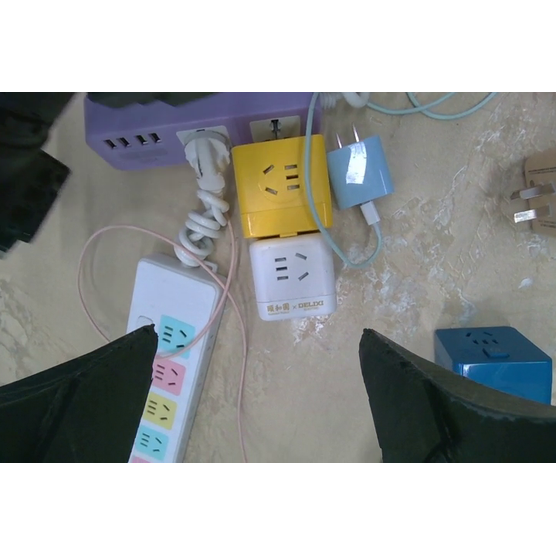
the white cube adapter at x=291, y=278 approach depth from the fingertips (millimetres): 71
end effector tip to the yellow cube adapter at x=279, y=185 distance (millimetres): 104
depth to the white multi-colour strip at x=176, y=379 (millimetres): 309
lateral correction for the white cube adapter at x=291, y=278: right
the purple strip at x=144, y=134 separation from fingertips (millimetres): 158
